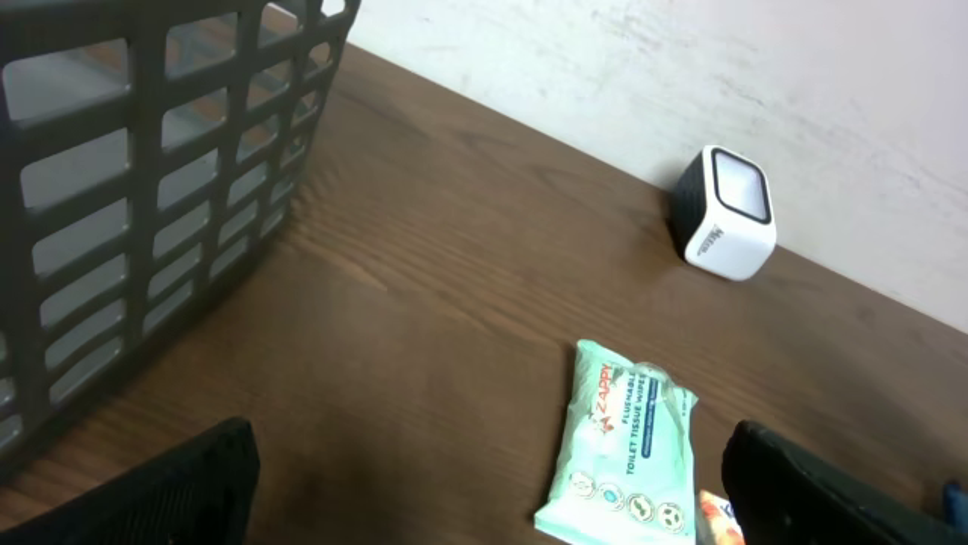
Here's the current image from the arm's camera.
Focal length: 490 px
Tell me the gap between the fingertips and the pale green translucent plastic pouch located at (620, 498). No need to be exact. ~19 centimeters.
